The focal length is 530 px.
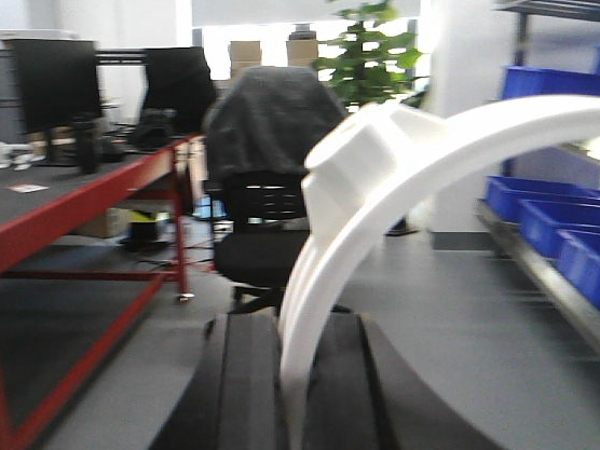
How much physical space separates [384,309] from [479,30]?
4.790ft

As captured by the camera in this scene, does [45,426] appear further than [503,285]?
No

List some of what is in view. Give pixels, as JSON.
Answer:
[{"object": "green plant", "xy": [363, 48]}]

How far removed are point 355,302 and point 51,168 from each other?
140.6 centimetres

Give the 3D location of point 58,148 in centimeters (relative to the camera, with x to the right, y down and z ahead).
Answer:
(-95.6, -30.5, 212.1)

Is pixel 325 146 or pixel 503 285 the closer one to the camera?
pixel 325 146

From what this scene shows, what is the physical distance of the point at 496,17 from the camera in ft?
8.678

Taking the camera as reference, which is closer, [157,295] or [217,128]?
[217,128]

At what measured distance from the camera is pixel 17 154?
207.2cm

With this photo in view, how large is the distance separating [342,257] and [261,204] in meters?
2.252

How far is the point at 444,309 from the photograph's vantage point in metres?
2.413

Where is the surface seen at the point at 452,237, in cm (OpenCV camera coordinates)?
(85.4, 7.1, 303.1)

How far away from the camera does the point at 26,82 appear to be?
68.68 inches

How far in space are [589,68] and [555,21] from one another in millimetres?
290

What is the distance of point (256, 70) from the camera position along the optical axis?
2.297m

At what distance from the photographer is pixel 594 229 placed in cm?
202.3

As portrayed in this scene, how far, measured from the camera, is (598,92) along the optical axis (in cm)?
206.0

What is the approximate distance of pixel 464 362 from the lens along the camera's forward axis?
2021mm
